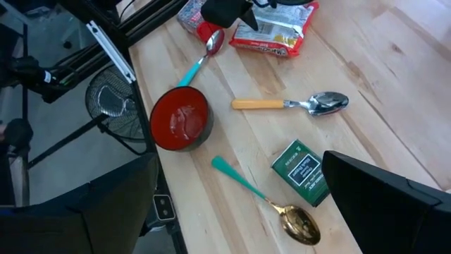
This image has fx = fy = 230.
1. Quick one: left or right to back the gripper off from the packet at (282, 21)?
left
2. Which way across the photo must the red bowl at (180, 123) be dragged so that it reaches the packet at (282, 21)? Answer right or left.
right
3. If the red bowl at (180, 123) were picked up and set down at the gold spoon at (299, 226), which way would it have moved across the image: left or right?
right
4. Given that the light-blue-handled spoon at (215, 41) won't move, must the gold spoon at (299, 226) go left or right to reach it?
left
